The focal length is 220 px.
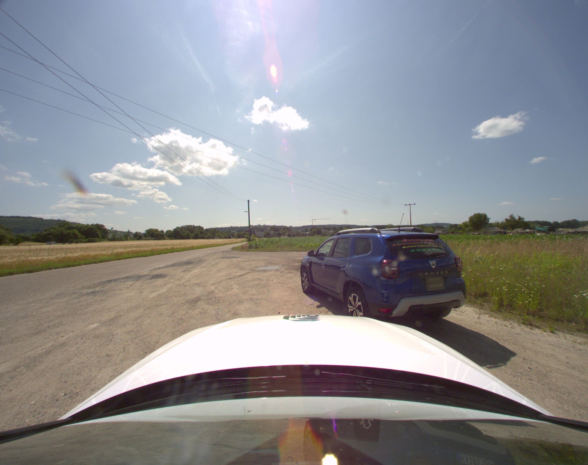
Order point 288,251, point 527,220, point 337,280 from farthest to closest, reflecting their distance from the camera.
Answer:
1. point 527,220
2. point 288,251
3. point 337,280

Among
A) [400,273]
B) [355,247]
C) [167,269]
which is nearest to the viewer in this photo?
[400,273]

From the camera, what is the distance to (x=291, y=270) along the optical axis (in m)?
9.95

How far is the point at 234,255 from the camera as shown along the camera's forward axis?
18.2m

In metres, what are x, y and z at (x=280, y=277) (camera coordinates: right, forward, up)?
(-0.67, 8.36, -1.75)

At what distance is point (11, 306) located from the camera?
16.9ft

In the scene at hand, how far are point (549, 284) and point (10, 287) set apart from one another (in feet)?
47.2

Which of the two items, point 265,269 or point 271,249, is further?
point 271,249

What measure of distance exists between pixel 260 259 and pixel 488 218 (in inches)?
3256

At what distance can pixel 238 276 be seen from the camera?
899 centimetres

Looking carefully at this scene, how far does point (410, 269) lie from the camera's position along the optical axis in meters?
3.19

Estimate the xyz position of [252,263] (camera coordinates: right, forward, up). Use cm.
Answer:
(-266, 1276, -184)

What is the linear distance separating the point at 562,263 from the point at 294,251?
15.7m

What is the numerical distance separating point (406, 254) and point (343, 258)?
1.21 m

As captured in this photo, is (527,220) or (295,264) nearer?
(295,264)

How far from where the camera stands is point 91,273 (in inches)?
380

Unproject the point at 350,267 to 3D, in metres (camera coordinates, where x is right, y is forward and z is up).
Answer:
(0.91, 3.87, -0.63)

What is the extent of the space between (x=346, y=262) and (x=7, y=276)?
1379 cm

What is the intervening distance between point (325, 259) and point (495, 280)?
378 cm

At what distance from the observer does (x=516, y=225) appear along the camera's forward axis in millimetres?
62169

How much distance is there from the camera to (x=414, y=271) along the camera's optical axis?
323 centimetres

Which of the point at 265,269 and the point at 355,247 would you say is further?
the point at 265,269

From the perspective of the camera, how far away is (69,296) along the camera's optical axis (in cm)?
605
